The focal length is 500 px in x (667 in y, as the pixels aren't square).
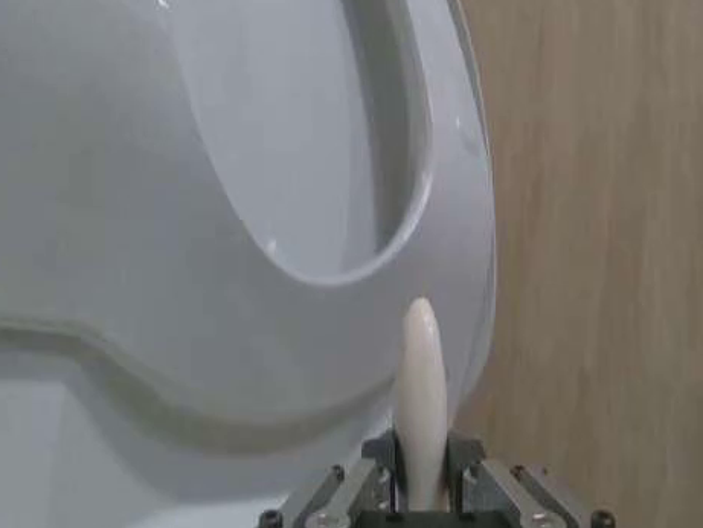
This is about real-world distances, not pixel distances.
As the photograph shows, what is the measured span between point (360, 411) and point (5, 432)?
21.0cm

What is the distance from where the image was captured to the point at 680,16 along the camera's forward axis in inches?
24.16

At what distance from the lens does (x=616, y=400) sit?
58.9 centimetres

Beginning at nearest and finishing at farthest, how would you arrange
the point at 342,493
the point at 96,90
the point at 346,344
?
the point at 342,493 < the point at 96,90 < the point at 346,344

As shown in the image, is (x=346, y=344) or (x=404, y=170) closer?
(x=346, y=344)

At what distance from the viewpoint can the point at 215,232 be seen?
0.253 metres

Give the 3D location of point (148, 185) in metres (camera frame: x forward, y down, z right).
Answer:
(0.232, -0.026, -0.090)

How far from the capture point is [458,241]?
0.381m

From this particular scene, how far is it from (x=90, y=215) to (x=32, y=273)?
2.7 cm

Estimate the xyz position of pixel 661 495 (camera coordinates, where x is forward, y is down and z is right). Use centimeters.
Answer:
(53.6, 20.4, 36.5)

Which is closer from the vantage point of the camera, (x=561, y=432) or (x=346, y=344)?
(x=346, y=344)

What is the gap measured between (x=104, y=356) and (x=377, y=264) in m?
0.161

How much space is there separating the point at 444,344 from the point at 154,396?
8.50 inches

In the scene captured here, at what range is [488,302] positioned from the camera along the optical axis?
0.415 metres

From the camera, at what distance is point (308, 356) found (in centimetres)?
31.0

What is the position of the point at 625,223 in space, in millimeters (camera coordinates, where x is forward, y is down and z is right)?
(618, -41, 361)

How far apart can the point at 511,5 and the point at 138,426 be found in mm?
768

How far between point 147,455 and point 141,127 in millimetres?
127

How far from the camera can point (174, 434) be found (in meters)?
0.278

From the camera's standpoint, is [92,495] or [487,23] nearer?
[92,495]

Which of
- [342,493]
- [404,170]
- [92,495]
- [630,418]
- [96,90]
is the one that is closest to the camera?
[342,493]

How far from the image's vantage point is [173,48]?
23.5 centimetres

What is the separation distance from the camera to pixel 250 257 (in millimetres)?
266
